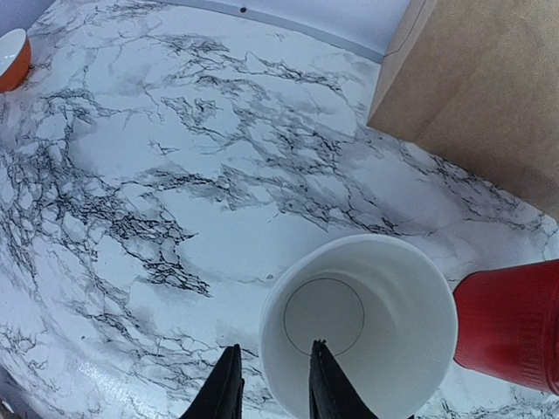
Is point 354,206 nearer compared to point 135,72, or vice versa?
point 354,206

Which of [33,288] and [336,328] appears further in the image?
[33,288]

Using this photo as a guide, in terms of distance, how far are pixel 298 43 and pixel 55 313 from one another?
1.370 ft

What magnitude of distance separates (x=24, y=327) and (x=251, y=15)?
0.482m

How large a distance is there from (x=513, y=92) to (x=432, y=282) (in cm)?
17.1

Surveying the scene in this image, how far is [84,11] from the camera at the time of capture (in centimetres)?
36.9

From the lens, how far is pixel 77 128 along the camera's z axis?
0.303m

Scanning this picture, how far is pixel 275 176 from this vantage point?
11.26 inches

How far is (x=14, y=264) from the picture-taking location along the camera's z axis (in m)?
0.257

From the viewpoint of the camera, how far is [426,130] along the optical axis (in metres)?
0.264

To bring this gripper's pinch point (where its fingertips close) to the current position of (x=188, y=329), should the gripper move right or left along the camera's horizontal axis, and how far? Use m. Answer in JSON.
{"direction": "left", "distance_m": 0.076}

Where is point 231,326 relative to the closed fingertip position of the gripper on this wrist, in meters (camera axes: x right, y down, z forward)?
(-0.036, 0.053, 0.155)

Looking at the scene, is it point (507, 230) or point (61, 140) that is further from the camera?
point (61, 140)

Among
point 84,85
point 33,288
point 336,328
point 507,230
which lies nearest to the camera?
point 336,328

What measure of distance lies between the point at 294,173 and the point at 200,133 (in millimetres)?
106

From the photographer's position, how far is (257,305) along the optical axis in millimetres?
254

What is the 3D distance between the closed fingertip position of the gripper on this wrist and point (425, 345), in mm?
85

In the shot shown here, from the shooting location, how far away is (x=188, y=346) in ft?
0.795

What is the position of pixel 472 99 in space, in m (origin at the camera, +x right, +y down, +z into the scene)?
(0.164, -0.089, 0.199)

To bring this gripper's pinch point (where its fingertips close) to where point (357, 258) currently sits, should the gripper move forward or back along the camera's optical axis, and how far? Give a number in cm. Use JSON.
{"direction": "forward", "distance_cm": 6.2}

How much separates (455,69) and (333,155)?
14.5 centimetres

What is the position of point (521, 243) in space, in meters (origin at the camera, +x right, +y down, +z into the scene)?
(0.292, 0.042, 0.268)

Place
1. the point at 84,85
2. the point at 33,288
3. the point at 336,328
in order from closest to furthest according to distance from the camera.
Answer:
the point at 336,328, the point at 33,288, the point at 84,85

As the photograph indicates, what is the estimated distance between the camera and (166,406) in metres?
0.225

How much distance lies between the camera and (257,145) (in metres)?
0.295

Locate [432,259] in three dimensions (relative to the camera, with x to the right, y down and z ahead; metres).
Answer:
(0.158, 0.052, 0.264)

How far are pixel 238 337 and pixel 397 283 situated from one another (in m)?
0.154
